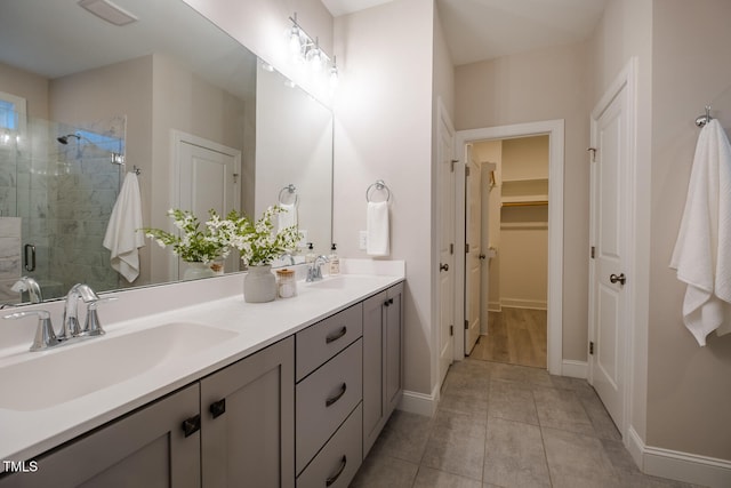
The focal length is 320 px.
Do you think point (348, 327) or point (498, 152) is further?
point (498, 152)

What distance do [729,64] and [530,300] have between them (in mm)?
3997

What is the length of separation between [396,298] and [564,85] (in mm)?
2293

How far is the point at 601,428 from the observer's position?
76.7 inches

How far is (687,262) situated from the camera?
1.39m

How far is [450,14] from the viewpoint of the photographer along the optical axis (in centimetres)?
235

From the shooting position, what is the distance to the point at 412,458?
168 centimetres

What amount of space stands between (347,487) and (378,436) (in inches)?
16.4

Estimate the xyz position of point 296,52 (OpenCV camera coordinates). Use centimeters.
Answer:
(-42, -115, 194)

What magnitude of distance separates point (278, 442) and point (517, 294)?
192 inches

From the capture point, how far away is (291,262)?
1996 mm

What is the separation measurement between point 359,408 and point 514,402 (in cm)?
136

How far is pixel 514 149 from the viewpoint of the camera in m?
5.11

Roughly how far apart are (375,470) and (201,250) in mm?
1334

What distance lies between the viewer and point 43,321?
0.82 metres

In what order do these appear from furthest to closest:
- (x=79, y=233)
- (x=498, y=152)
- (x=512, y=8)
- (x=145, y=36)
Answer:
(x=498, y=152), (x=512, y=8), (x=145, y=36), (x=79, y=233)

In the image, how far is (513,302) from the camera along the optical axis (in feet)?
16.6

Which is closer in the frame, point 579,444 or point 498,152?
point 579,444

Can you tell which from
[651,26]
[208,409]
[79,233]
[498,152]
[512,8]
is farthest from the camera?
[498,152]

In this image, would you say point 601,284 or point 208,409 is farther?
point 601,284

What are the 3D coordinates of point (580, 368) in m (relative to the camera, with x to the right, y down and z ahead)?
(1.74, 1.01, 2.62)

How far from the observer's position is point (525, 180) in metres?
5.02

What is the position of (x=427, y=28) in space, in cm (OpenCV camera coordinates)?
(40, -139, 208)
